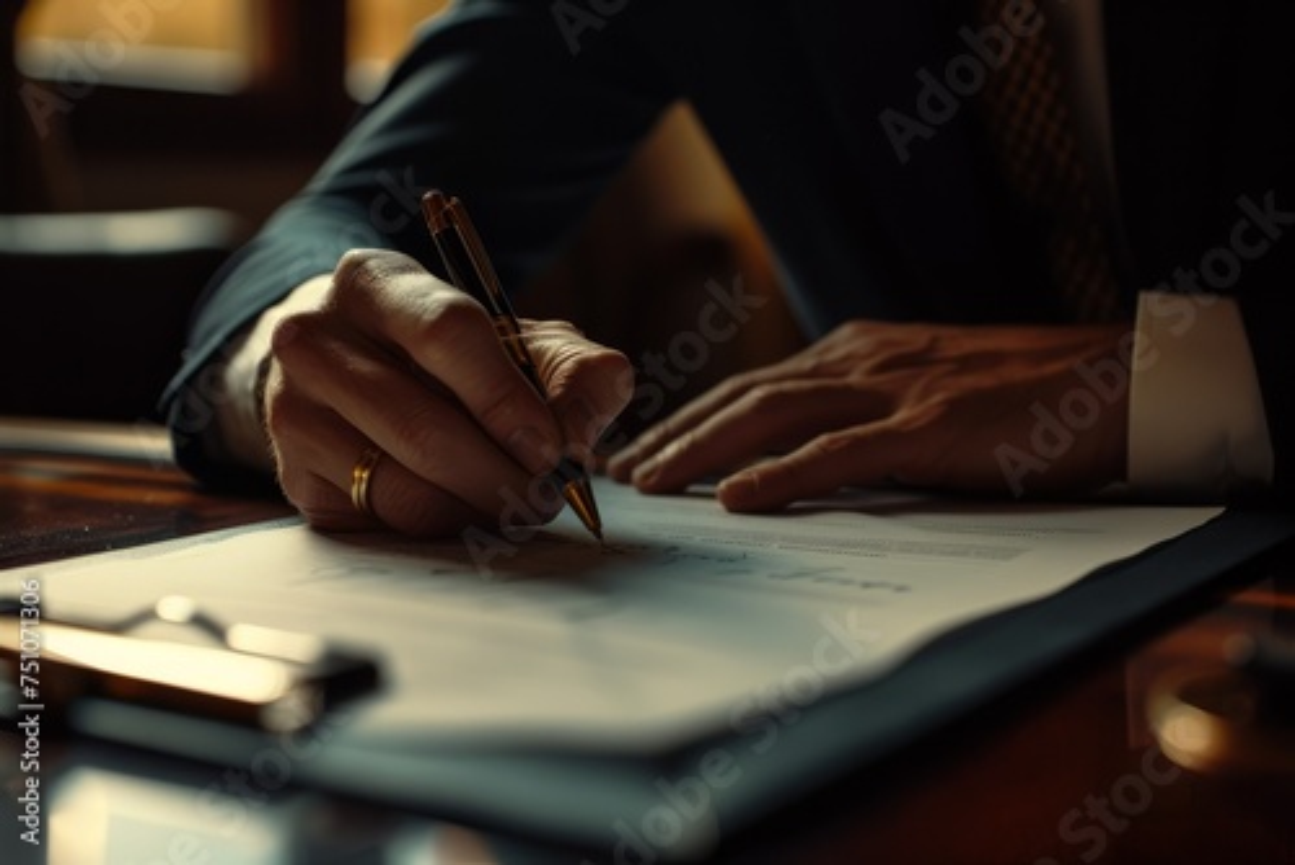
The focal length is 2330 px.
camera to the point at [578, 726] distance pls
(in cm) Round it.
51 centimetres.

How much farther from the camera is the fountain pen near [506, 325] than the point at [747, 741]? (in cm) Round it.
22 centimetres behind.

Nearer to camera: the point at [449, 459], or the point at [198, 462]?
It's the point at [449, 459].

